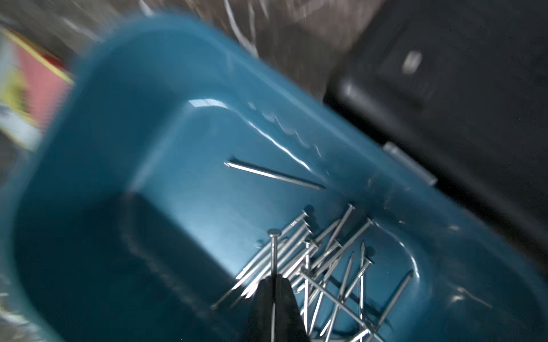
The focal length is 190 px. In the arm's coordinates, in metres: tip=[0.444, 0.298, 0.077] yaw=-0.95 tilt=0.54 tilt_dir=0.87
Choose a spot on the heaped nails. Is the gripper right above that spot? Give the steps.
Heaped nails: at (320, 261)
Where the gripper would land: (282, 252)
Error right in the picture ≈ 0.027 m
Error up in the picture ≈ -0.005 m
Picture right, in the arm's axes = (cos(yaw), sin(yaw)) = (cos(-0.95), sin(-0.95)) = (0.582, -0.813)
Picture up, in the arm's axes = (-sin(yaw), cos(yaw)) = (0.813, 0.582)
Move = error right × picture right + error up × picture up = 0.027 × (0.582, -0.813) + (-0.005) × (0.813, 0.582) = (0.012, -0.025) m
Target = tip + move = (0.444, 0.298) + (0.012, -0.025) = (0.456, 0.273) m
Distance to move = √(0.012² + (-0.025)²) = 0.028 m
Lined up (within 0.02 m)? 0.028 ≥ 0.02, so no
